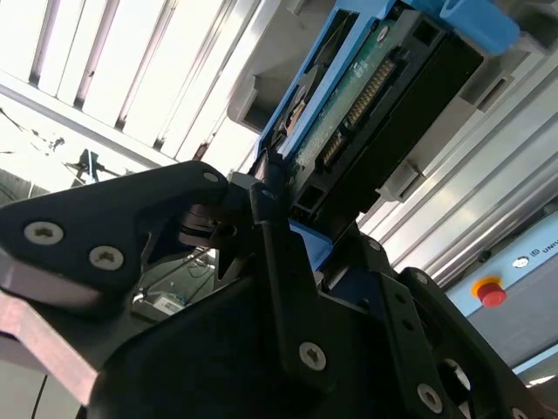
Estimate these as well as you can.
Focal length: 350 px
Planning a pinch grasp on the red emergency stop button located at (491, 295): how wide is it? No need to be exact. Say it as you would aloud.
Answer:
twenty-nine millimetres
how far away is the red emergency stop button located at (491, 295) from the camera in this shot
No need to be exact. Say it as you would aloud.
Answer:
four hundred six millimetres
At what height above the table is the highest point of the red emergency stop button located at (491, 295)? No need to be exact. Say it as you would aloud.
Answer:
fifty-six millimetres
